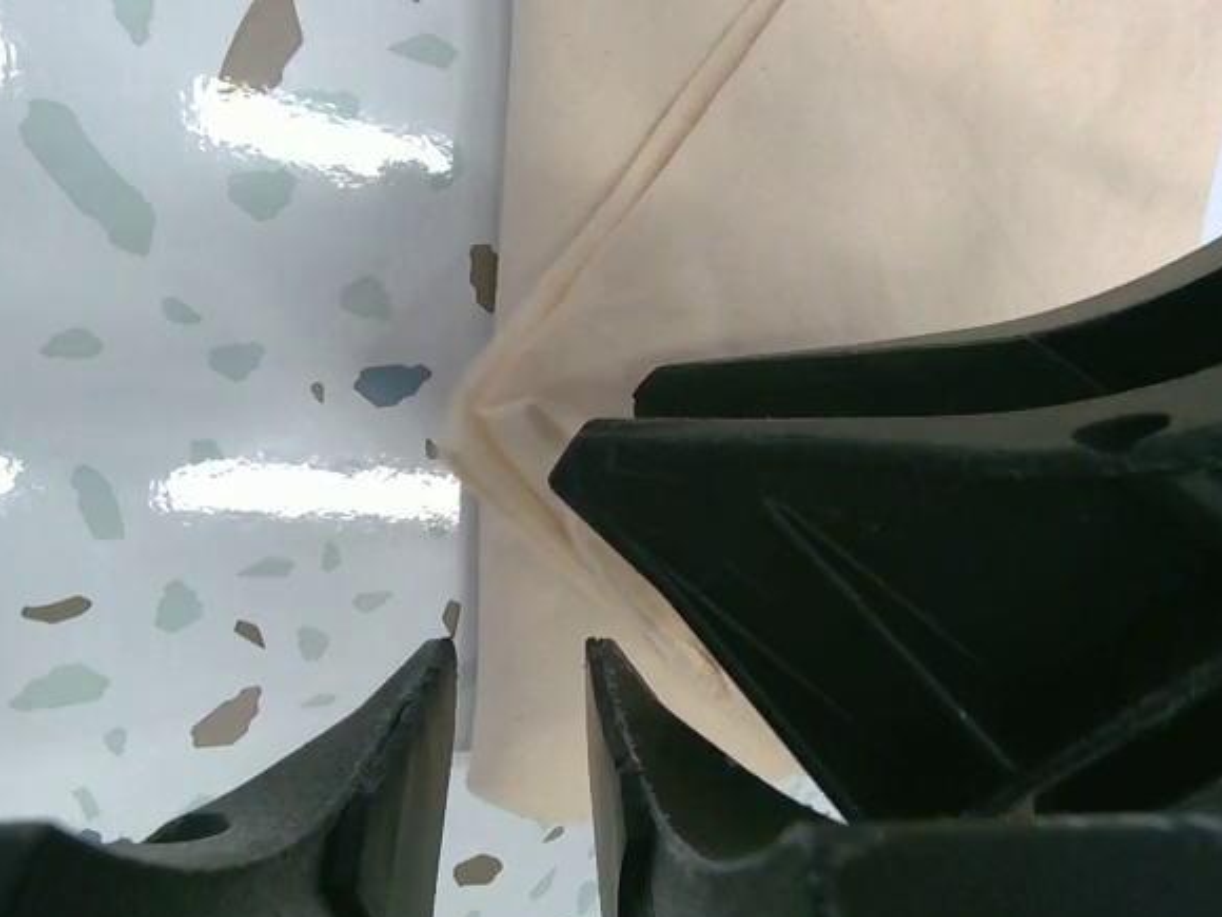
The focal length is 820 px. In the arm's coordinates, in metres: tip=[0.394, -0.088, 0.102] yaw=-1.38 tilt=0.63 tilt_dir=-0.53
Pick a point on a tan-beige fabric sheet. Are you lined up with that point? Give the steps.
Tan-beige fabric sheet: at (871, 169)
Going straight down, the gripper lands at: (390, 491)
Error right in the image ~ 0.140 m
Error up in the image ~ 0.082 m
Image right, in the arm's axes = (cos(yaw), sin(yaw)) = (cos(-1.38), sin(-1.38)) = (0.190, -0.982)
Image up, in the arm's axes = (-sin(yaw), cos(yaw)) = (0.982, 0.190)
Move = error right * image right + error up * image up = 0.140 * (0.190, -0.982) + 0.082 * (0.982, 0.190) = (0.107, -0.122) m
Target = tip + move = (0.394, -0.088) + (0.107, -0.122) = (0.501, -0.210) m
Distance to move = sqrt(0.107**2 + (-0.122)**2) = 0.162 m
Lined up (within 0.02 m)? 0.162 >= 0.02, so no
